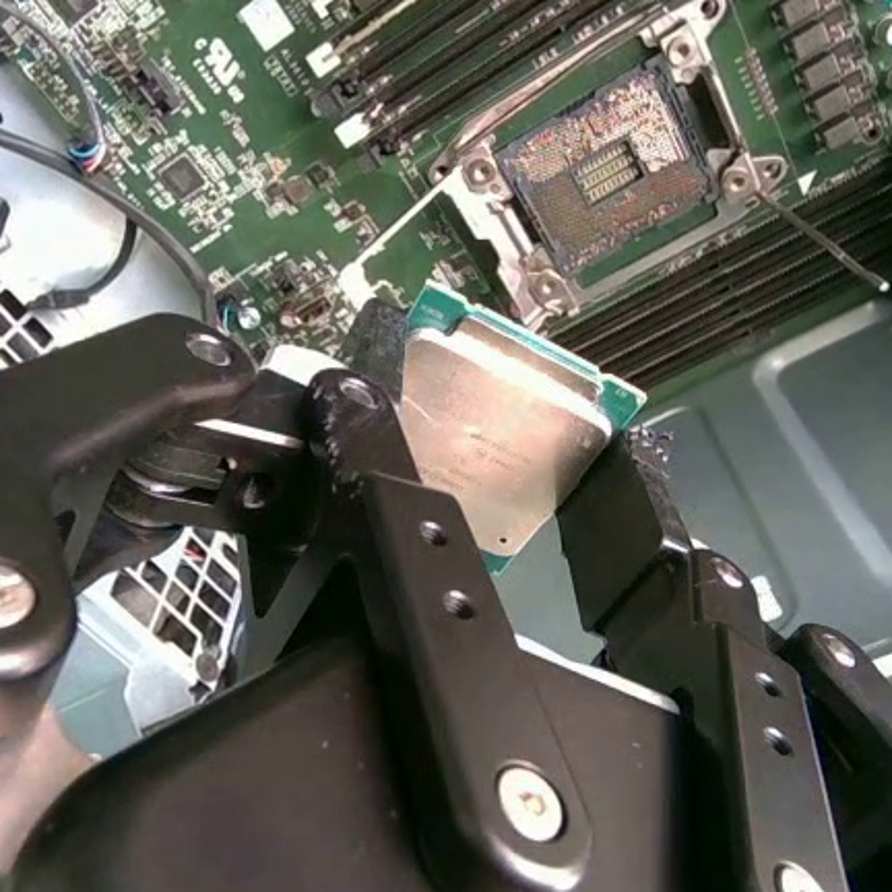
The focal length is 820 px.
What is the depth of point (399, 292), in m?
0.294
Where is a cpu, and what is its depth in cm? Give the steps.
Location: (494, 434)
Endpoints: (404, 342), (574, 484)
Apparent span = sqrt((574 - 404)**2 + (484 - 342)**2) = 222 px
Real span ~ 4.2 cm
Depth = focal length * real span / apparent span = 820 * 4.2 / 222 = 15.5 cm
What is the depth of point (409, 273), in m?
0.290
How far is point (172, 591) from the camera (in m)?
0.305
